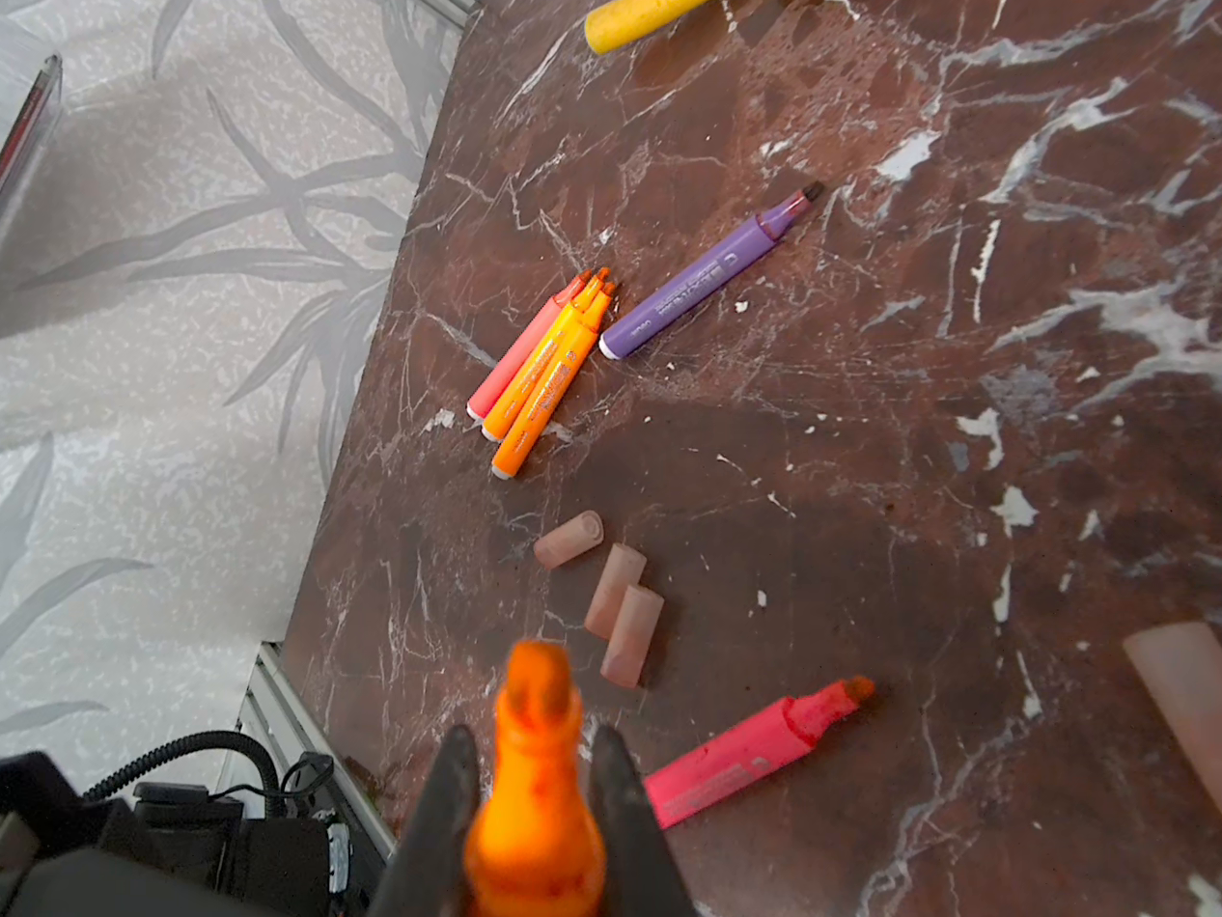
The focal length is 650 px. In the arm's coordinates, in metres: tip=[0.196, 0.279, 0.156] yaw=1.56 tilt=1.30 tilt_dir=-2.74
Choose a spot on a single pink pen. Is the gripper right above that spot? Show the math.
Single pink pen: at (755, 753)
Spot straight below the gripper: (515, 755)
Error right in the picture ≈ -0.059 m, ignoring height (the point only appears right of the landing spot because of the viewpoint)
Error up in the picture ≈ 0.015 m
Picture right, in the arm's axes = (cos(yaw), sin(yaw)) = (cos(1.56), sin(1.56)) = (0.011, 1.000)
Picture up, in the arm's axes = (-sin(yaw), cos(yaw)) = (-1.000, 0.011)
Move = error right × picture right + error up × picture up = -0.059 × (0.011, 1.000) + 0.015 × (-1.000, 0.011) = (-0.016, -0.059) m
Target = tip + move = (0.196, 0.279) + (-0.016, -0.059) = (0.180, 0.220) m
Length of the move = √((-0.016)² + (-0.059)²) = 0.061 m
Lined up (within 0.02 m)? 0.061 ≥ 0.02, so no
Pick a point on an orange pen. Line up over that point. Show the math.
Orange pen: at (532, 810)
Spot straight below the gripper: (515, 755)
Error right in the picture ≈ 0.021 m
Error up in the picture ≈ -0.008 m
Picture right, in the arm's axes = (cos(yaw), sin(yaw)) = (cos(1.56), sin(1.56)) = (0.011, 1.000)
Picture up, in the arm's axes = (-sin(yaw), cos(yaw)) = (-1.000, 0.011)
Move = error right × picture right + error up × picture up = 0.021 × (0.011, 1.000) + (-0.008) × (-1.000, 0.011) = (0.008, 0.021) m
Target = tip + move = (0.196, 0.279) + (0.008, 0.021) = (0.204, 0.300) m
Length of the move = √(0.008² + 0.021²) = 0.022 m
Lined up to begin with (within 0.02 m)? 0.022 ≥ 0.02, so no
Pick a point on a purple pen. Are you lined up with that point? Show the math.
Purple pen: at (702, 276)
Spot straight below the gripper: (515, 755)
Error right in the picture ≈ -0.039 m, ignoring height (the point only appears right of the landing spot because of the viewpoint)
Error up in the picture ≈ 0.191 m
Picture right, in the arm's axes = (cos(yaw), sin(yaw)) = (cos(1.56), sin(1.56)) = (0.011, 1.000)
Picture up, in the arm's axes = (-sin(yaw), cos(yaw)) = (-1.000, 0.011)
Move = error right × picture right + error up × picture up = -0.039 × (0.011, 1.000) + 0.191 × (-1.000, 0.011) = (-0.191, -0.037) m
Target = tip + move = (0.196, 0.279) + (-0.191, -0.037) = (0.005, 0.242) m
Length of the move = √((-0.191)² + (-0.037)²) = 0.195 m
Lined up (within 0.02 m)? 0.195 ≥ 0.02, so no
